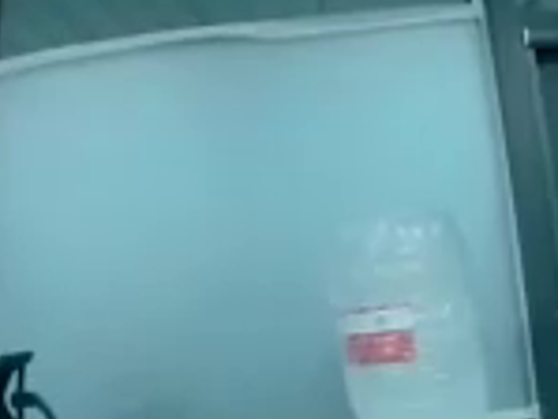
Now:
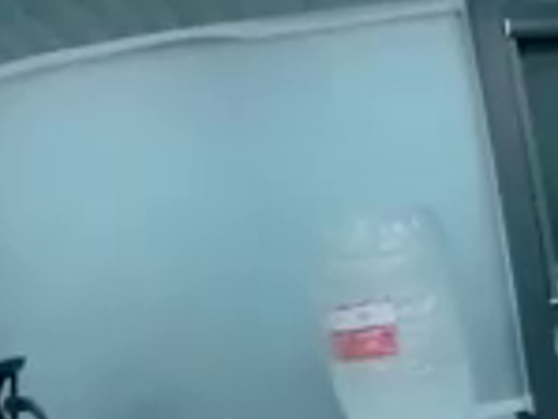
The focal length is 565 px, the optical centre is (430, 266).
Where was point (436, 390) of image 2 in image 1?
[451, 397]
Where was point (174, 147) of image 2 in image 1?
[188, 146]
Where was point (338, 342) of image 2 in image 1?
[354, 346]
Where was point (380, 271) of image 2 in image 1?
[397, 275]
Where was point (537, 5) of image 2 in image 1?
[554, 16]
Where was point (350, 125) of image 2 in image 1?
[365, 129]
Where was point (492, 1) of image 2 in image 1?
[511, 11]
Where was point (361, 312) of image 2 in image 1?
[378, 316]
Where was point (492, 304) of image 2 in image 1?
[504, 313]
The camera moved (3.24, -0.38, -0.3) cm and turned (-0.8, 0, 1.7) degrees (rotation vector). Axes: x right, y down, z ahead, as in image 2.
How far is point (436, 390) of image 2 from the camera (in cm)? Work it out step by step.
In image 1: (451, 397)
Lens distortion: small
Without the rotation = (451, 397) rotated by (0.8, 0, -1.7) degrees = (455, 388)
Shift in x = 455 - 436 = 19 px
Pixels from centre = 455 - 430 = 25 px
Depth = (focal length × move right - pixels from centre × move ahead) / shift = (565 × 3.24 - 25 × (-0.3)) / 19 = (1830.6 - (-7.5)) / 19 = 1838.1 / 19 = 96.7 cm
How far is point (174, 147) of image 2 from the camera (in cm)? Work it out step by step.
In image 1: (188, 146)
Lens distortion: too large to triangulate
Depth by eye ≈ 147.1 cm
